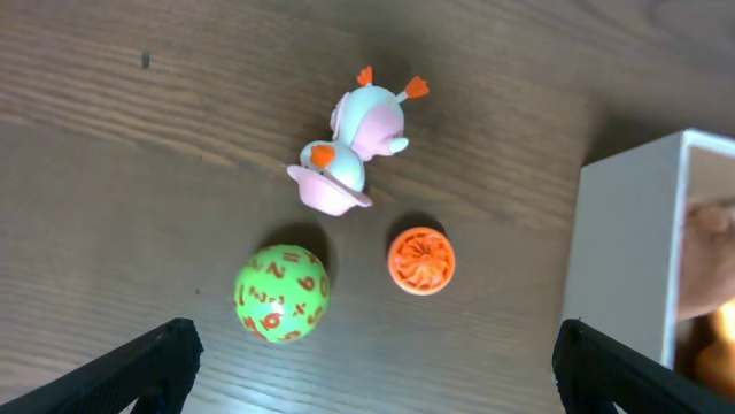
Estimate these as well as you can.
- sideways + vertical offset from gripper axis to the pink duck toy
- 0.3 centimeters left and 0.8 centimeters up.
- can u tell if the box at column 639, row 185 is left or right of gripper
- Right.
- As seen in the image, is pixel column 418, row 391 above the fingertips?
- No.
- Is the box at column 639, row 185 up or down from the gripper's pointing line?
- Down.
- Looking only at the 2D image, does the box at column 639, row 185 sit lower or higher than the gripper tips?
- Higher.
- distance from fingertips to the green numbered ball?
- 14.8 centimeters.
